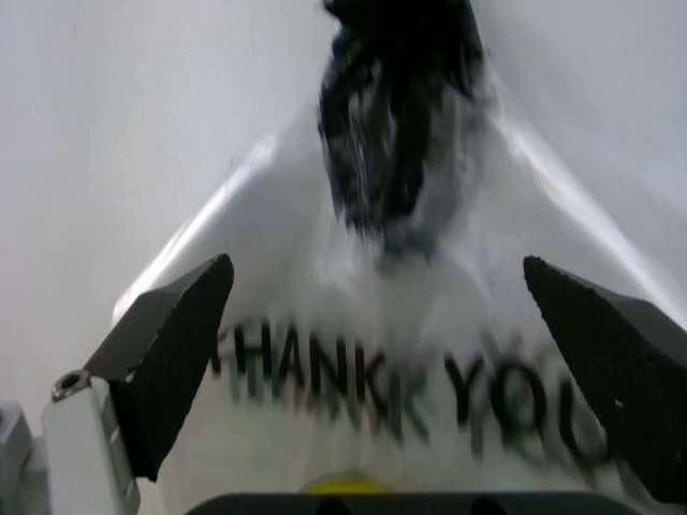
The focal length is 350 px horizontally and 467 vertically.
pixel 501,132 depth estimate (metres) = 0.170
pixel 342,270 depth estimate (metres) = 0.200
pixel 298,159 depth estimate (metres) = 0.202
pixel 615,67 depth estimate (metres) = 0.172
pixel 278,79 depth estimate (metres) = 0.236
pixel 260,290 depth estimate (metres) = 0.220
